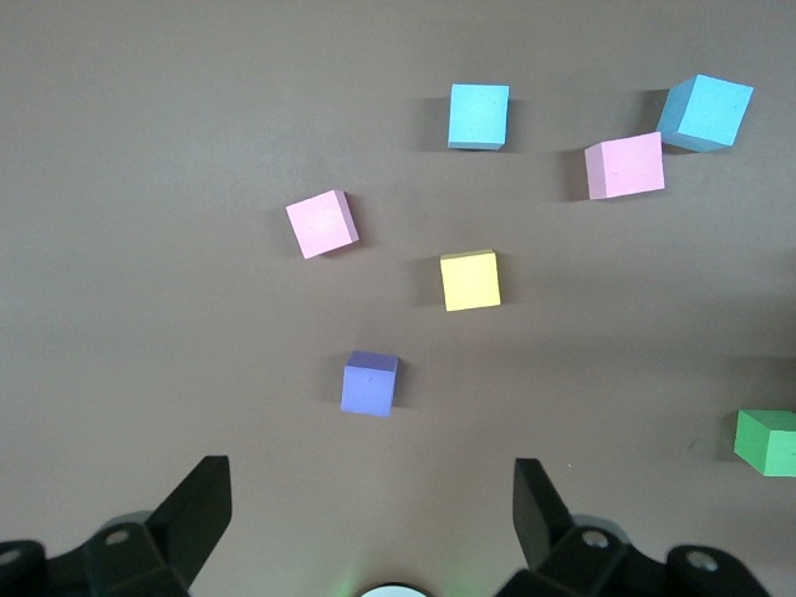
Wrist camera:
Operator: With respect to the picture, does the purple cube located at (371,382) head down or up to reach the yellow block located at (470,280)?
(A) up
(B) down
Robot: A
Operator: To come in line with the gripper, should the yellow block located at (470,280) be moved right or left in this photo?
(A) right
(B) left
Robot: B
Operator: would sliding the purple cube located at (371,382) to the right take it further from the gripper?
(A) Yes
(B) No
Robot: B
